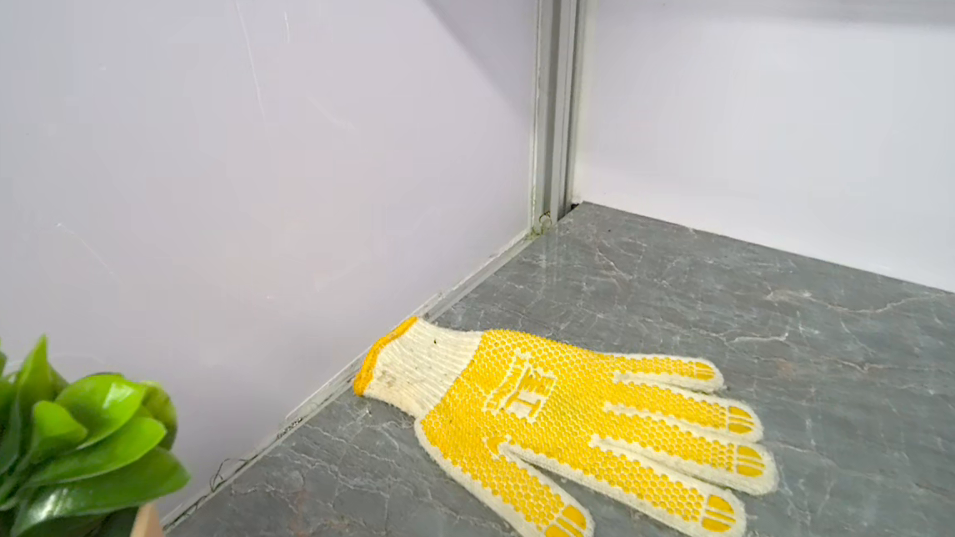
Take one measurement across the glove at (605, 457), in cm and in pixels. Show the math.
Real size ≈ 18.8 cm
Edges: (415, 428), (776, 483)
Size in the image = √((776 - 415)² + (483 - 428)²) = 365 px
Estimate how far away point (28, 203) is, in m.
0.248
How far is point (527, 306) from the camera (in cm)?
42.9
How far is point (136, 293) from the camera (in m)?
0.297
